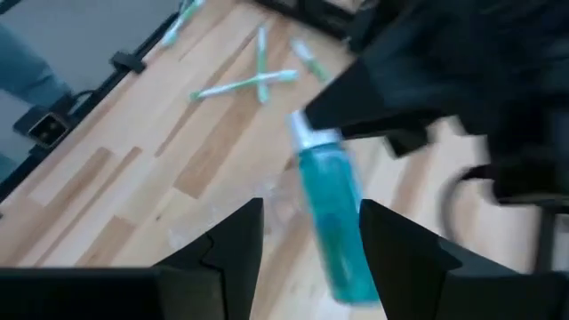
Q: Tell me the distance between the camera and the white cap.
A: Roughly 13.0 cm.
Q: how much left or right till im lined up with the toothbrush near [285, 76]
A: Left: 1.0 cm.
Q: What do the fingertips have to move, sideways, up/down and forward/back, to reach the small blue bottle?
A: Right: 0.9 cm, then up: 0.2 cm, then forward: 1.6 cm.
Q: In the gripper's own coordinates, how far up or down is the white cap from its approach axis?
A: Up: 2.0 cm.
